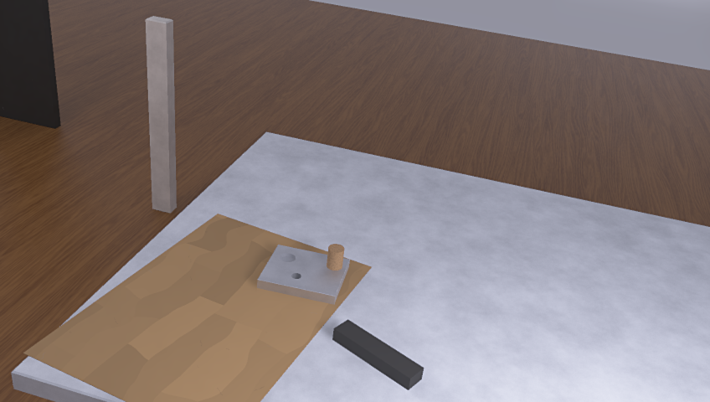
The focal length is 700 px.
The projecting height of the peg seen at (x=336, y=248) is 1.2 inches.
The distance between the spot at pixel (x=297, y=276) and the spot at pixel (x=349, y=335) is 6.0 inches.
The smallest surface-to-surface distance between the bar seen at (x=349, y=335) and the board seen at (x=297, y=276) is 2.2 inches.
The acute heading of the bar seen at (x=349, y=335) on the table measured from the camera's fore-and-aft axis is 53°.
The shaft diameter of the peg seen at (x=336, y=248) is 0.9 inches.
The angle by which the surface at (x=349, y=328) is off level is 0°.
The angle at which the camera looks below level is 29°.
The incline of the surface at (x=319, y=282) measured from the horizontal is 0°.
